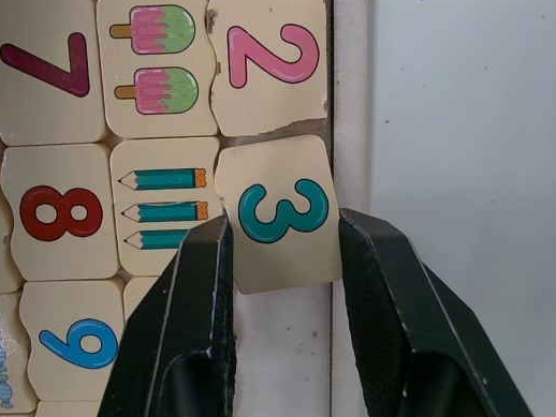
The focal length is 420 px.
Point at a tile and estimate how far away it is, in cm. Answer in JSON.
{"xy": [267, 25], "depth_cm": 10.1}
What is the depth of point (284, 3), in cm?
10.1
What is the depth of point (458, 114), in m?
0.11
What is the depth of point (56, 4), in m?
0.10
